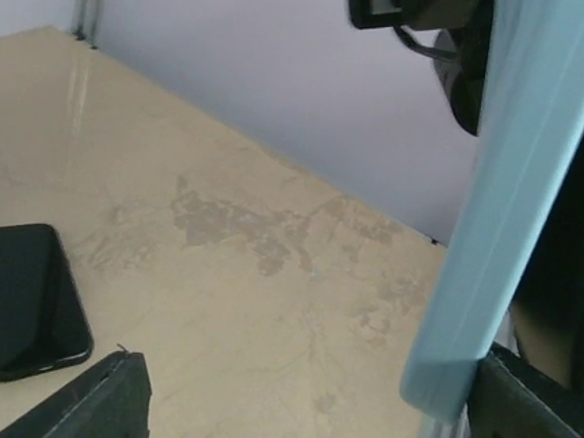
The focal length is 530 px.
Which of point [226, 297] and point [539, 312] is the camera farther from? point [226, 297]
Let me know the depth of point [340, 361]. around 52.1 cm
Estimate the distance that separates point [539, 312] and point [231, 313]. around 43.0 cm
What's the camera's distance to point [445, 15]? around 16.5 cm
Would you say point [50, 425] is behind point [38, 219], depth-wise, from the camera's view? no
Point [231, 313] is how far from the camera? around 51.7 cm
